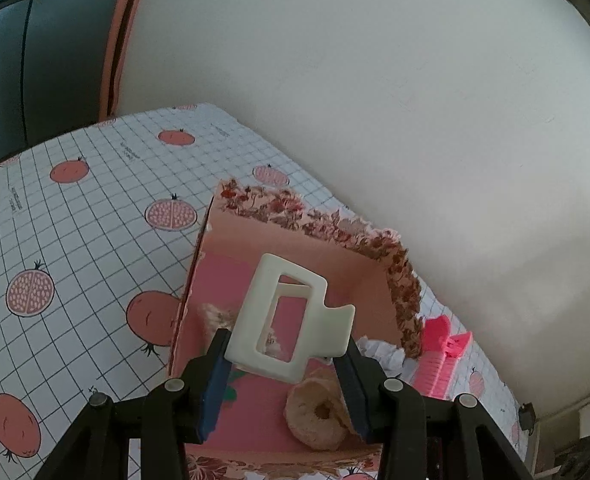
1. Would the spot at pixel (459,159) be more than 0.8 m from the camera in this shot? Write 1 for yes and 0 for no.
0
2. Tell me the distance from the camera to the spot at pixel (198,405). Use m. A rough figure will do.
0.06 m
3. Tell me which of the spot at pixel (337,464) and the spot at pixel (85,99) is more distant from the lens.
the spot at pixel (85,99)
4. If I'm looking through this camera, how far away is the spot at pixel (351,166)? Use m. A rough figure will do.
0.55 m
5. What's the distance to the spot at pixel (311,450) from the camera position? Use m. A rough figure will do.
0.20 m
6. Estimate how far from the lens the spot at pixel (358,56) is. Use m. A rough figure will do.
0.43 m
